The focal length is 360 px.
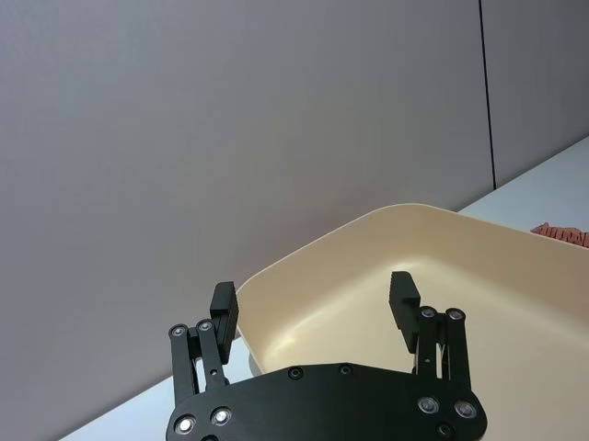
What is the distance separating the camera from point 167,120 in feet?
1.06

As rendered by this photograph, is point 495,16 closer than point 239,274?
No

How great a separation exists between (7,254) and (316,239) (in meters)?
0.29

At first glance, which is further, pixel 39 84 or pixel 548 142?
pixel 548 142

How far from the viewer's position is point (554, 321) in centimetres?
29.9

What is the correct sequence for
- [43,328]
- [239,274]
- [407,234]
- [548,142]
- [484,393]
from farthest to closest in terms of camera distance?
1. [548,142]
2. [407,234]
3. [239,274]
4. [43,328]
5. [484,393]

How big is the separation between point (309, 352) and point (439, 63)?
0.38 meters

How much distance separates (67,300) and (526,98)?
64.4cm

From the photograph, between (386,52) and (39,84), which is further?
(386,52)

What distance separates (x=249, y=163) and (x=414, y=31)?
255 mm

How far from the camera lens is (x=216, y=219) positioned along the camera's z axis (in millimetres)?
368

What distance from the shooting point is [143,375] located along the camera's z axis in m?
0.36

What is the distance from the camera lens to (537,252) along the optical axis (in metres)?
0.30

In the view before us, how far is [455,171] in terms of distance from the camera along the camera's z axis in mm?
528

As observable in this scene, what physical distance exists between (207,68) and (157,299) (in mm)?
225

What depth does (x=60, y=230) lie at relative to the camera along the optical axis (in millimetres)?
304

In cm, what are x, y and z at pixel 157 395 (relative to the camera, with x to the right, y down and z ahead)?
(-13.8, 18.0, 35.8)

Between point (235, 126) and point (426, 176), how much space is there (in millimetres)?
285

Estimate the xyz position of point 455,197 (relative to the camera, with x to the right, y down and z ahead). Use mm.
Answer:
(238, -27, 540)

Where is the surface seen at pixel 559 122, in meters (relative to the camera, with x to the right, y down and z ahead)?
(0.441, -0.155, 0.602)

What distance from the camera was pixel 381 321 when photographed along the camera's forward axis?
37.0cm

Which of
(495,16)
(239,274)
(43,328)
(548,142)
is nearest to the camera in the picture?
(43,328)

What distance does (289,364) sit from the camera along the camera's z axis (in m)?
0.35
